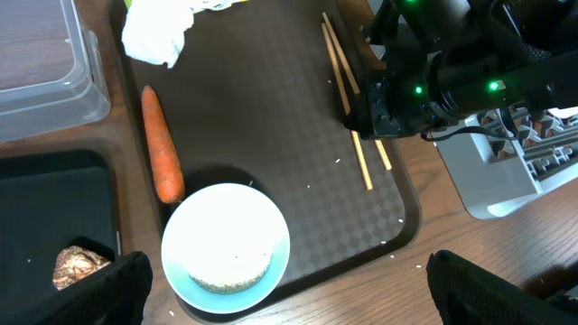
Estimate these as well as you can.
Q: Can you say whether moving the gripper left would take it toward the orange carrot?
Options: No | Yes
A: Yes
Q: In which horizontal direction in the image must the brown serving tray at <247, 93> be moved to line up with the gripper?
Options: right | left
A: right
Q: Given the brown serving tray at <247, 93>, is the orange carrot down or up from it in the picture?
Options: down | up
A: down
Q: If the gripper moves 10 cm straight forward, do its fingertips undershoot the position level with the brown serving tray at <247, 93>?
Options: Yes | No
A: Yes
